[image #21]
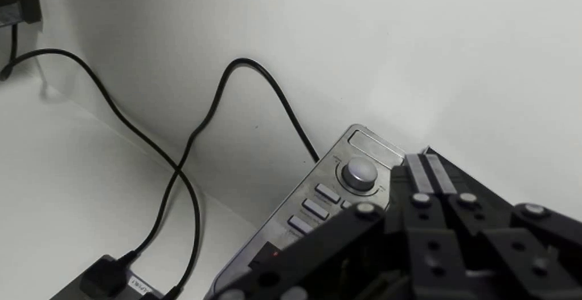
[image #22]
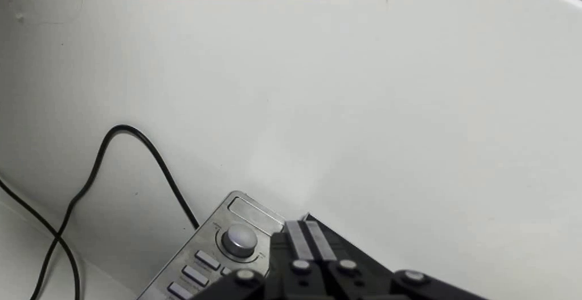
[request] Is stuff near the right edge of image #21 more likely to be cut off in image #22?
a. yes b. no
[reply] b.
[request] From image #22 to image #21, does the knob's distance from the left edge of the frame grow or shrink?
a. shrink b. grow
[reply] b.
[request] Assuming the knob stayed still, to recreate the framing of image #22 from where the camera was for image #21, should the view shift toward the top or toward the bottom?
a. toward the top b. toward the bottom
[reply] a.
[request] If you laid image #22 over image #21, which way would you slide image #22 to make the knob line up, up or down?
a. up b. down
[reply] a.
